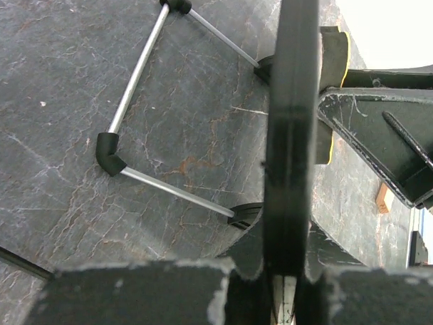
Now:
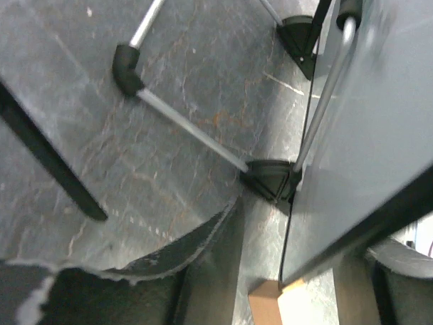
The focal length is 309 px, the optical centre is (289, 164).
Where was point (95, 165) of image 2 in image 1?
[65, 242]
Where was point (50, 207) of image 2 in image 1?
[26, 290]
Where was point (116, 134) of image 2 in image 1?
[82, 208]
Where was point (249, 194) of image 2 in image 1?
[225, 227]
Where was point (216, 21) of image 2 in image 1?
[173, 71]
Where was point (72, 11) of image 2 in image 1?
[26, 108]
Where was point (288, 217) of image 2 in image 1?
hidden
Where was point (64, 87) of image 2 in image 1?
[27, 180]
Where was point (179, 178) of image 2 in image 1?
[150, 232]
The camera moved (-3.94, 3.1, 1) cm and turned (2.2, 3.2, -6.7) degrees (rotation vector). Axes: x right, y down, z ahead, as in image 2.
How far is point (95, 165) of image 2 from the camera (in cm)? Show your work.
Same point in image 1: (65, 242)
Lens distortion: small
Without the rotation = (65, 242) rotated by (-2.2, -3.2, 6.7) degrees = (26, 229)
Parallax in x = 26 - 95 = -69 px
Pixels from centre = 26 - 289 = -263 px
Depth = (focal length * move right - pixels from centre * move ahead) / parallax = (309 * (-3.94) - (-263) * 1) / (-69) = (-1217.46 - (-263)) / (-69) = -954.46 / (-69) = 13.8 cm
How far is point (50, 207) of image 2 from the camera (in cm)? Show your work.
Same point in image 1: (26, 290)
Lens distortion: small
Without the rotation = (26, 290) rotated by (-2.2, -3.2, 6.7) degrees = (-25, 276)
Parallax in x = -25 - 50 = -75 px
Pixels from centre = -25 - 289 = -314 px
Depth = (focal length * move right - pixels from centre * move ahead) / parallax = (309 * (-3.94) - (-314) * 1) / (-75) = (-1217.46 - (-314)) / (-75) = -903.46 / (-75) = 12.0 cm
